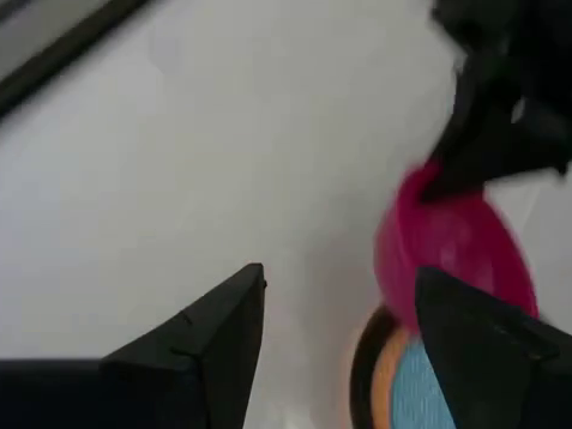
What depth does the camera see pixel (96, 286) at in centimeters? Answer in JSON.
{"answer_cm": 32.5}
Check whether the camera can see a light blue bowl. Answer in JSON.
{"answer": true}
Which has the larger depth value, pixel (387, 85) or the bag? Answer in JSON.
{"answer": null}
